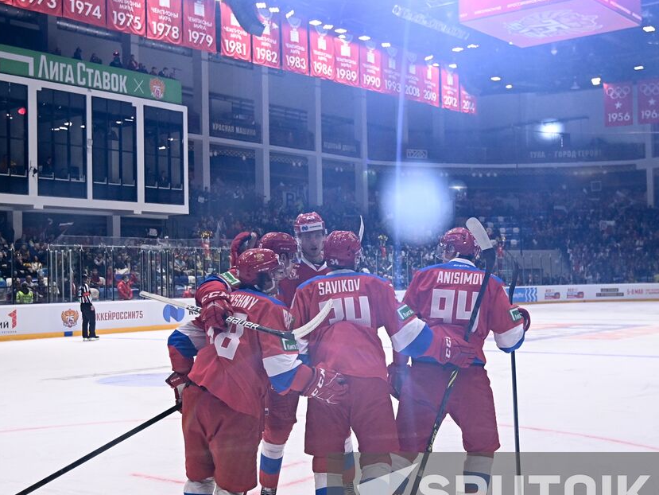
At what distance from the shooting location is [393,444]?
3981mm

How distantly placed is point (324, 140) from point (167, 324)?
19065mm

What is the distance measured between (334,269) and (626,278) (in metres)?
32.8

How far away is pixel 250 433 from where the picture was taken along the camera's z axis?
3.82 meters

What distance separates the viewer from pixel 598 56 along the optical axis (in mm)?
35673

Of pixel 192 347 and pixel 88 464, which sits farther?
pixel 88 464

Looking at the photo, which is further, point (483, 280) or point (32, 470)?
point (32, 470)

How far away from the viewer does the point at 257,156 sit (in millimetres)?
35013

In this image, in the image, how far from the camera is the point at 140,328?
66.7ft

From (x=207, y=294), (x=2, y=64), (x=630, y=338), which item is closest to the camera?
(x=207, y=294)

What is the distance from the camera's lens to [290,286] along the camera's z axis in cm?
517

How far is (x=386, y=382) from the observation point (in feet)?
13.5

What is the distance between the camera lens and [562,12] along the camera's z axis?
1502 cm

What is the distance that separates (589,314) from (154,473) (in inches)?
852

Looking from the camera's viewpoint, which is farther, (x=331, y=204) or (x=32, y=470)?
(x=331, y=204)

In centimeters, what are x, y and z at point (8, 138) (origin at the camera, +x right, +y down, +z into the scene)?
(-886, -299, 2359)

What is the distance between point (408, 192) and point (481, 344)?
1463 inches

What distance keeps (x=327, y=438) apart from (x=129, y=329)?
16.7 metres

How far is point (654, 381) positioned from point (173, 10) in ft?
47.6

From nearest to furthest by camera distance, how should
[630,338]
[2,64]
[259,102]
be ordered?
[630,338] → [2,64] → [259,102]

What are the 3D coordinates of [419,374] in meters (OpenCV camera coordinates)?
(0.45, 0.64, 4.45)

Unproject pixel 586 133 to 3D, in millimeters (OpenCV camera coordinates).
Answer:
(12862, -5734, 44370)

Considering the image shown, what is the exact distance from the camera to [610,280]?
114ft
